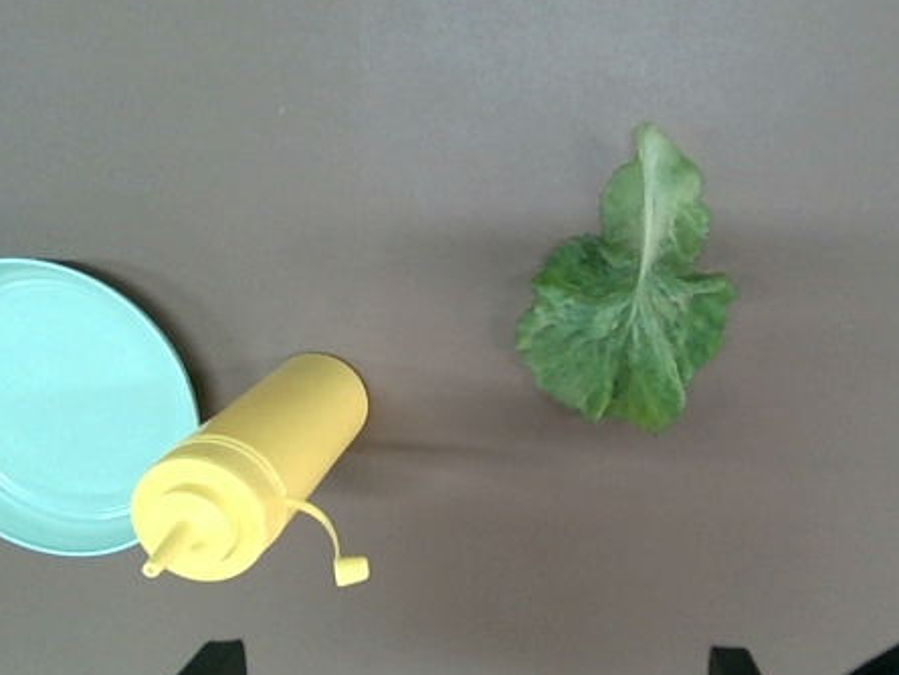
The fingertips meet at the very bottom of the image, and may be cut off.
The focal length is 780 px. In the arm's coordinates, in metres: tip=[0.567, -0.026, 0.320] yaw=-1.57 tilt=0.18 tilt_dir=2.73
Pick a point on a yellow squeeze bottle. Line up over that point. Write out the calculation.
Yellow squeeze bottle: at (219, 498)
Spot straight below the gripper: (550, 332)
Offset right in the picture ≈ -0.136 m
Offset up in the picture ≈ -0.038 m
Picture right, in the arm's axes = (cos(yaw), sin(yaw)) = (cos(-1.57), sin(-1.57)) = (0.001, -1.000)
Picture up, in the arm's axes = (-sin(yaw), cos(yaw)) = (1.000, 0.001)
Move = offset right × picture right + offset up × picture up = -0.136 × (0.001, -1.000) + (-0.038) × (1.000, 0.001) = (-0.038, 0.136) m
Goal = tip + move = (0.567, -0.026) + (-0.038, 0.136) = (0.529, 0.110) m
Distance to move = √((-0.038)² + 0.136²) = 0.141 m
Lined up to begin with (within 0.02 m)? 0.141 ≥ 0.02, so no
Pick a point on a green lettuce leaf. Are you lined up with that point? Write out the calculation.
Green lettuce leaf: at (623, 324)
Spot straight below the gripper: (550, 332)
Offset right in the picture ≈ 0.043 m
Offset up in the picture ≈ 0.005 m
Picture right, in the arm's axes = (cos(yaw), sin(yaw)) = (cos(-1.57), sin(-1.57)) = (0.001, -1.000)
Picture up, in the arm's axes = (-sin(yaw), cos(yaw)) = (1.000, 0.001)
Move = offset right × picture right + offset up × picture up = 0.043 × (0.001, -1.000) + 0.005 × (1.000, 0.001) = (0.005, -0.043) m
Goal = tip + move = (0.567, -0.026) + (0.005, -0.043) = (0.572, -0.069) m
Distance to move = √(0.005² + (-0.043)²) = 0.043 m
Lined up (within 0.02 m)? 0.043 ≥ 0.02, so no
